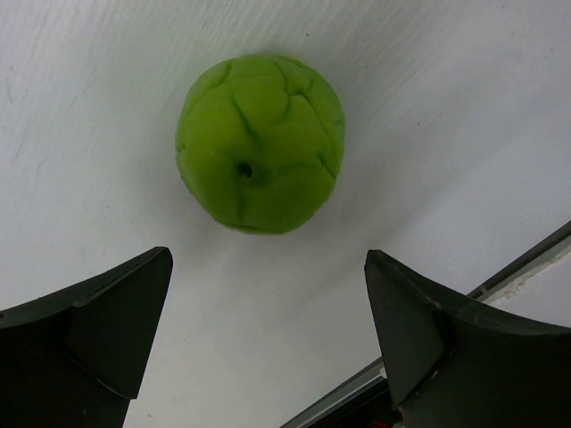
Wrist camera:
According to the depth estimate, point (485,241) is two hundred thirty-six millimetres from the camera.
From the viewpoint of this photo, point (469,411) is sixty-nine millimetres away.
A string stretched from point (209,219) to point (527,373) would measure one hundred sixty-seven millimetres.
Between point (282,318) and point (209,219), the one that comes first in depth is point (209,219).
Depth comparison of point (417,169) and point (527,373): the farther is point (417,169).
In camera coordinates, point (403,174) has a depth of one hundred ninety-six millimetres.
